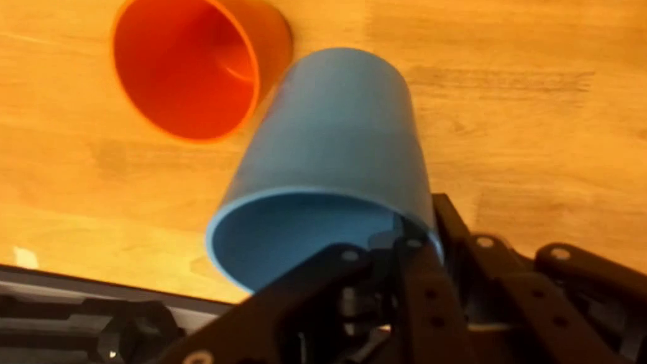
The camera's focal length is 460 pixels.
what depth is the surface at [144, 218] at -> 15.3 in
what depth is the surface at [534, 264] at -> 4.8 in
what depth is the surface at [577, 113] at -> 10.3 in
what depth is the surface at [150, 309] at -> 34.1 in
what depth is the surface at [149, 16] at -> 9.2 in
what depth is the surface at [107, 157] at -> 14.5 in
